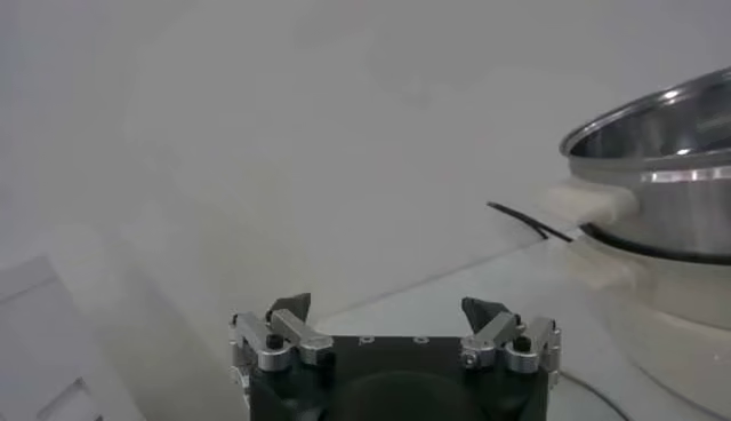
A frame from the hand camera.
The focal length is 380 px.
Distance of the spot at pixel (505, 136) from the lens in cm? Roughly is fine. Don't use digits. sixty-three centimetres
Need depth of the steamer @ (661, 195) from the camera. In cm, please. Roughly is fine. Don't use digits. twenty-five centimetres
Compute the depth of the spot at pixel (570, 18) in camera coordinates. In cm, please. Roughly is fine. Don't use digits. fifty-nine centimetres
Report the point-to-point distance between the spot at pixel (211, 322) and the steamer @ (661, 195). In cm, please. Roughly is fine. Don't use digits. seventy-three centimetres
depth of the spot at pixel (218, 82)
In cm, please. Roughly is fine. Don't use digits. sixty-one centimetres
